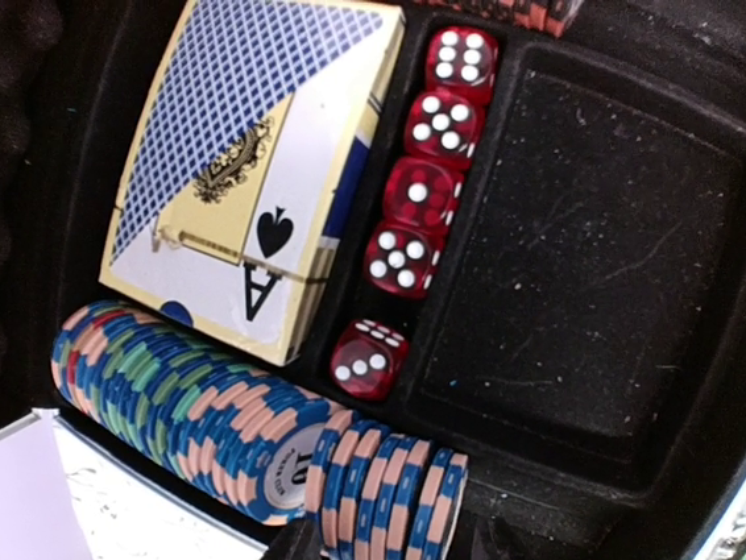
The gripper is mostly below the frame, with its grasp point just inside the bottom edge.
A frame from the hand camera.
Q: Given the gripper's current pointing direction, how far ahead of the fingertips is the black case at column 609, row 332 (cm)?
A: 3.4 centimetres
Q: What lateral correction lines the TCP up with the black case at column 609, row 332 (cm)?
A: 5.5 centimetres right
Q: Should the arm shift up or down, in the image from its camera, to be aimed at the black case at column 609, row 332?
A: Up
